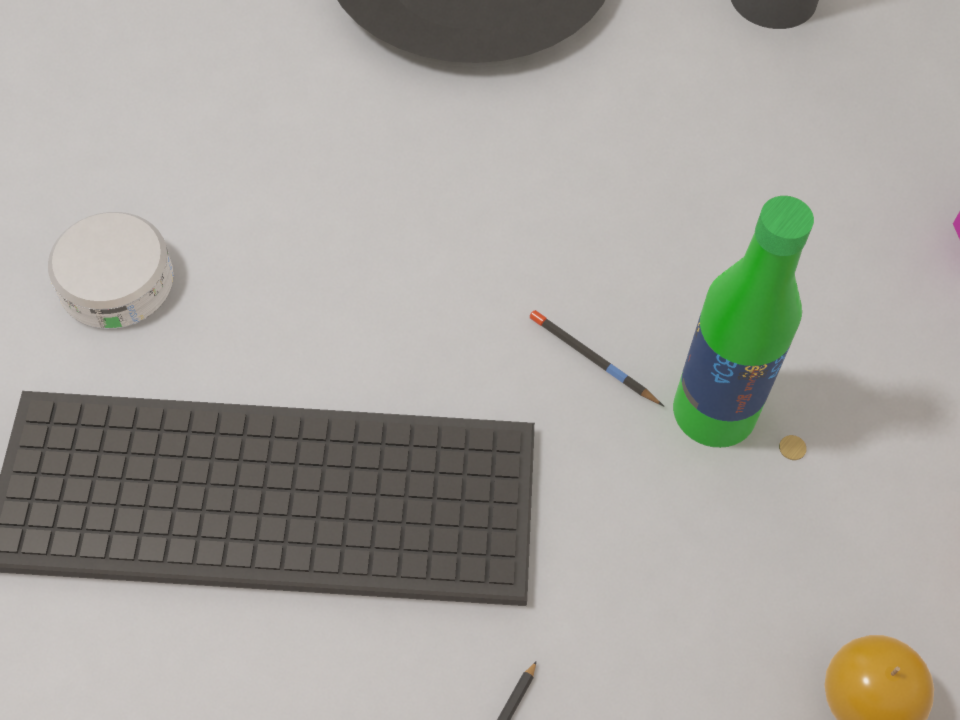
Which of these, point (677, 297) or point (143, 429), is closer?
point (143, 429)

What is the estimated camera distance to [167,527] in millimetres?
879

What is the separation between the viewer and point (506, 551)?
0.88 meters

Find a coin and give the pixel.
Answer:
(792, 447)

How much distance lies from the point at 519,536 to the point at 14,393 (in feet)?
1.22

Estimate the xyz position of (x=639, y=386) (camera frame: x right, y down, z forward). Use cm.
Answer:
(11.3, 1.9, 95.3)

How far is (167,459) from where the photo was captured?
904mm

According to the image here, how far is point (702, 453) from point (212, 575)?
0.34 m

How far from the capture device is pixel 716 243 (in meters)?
1.03

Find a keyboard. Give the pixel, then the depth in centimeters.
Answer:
[268,498], 89.1 centimeters

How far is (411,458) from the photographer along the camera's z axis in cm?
91.2

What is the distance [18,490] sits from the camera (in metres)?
0.89

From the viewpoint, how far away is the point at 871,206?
104.7 centimetres

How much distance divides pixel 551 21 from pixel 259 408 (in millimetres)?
427

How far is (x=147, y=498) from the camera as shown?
2.928 ft

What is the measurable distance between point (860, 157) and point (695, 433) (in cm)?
29.8

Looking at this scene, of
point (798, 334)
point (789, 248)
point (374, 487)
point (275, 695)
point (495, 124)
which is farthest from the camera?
point (495, 124)

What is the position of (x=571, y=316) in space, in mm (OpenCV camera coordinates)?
(68, -32, 989)

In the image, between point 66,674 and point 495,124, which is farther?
point 495,124
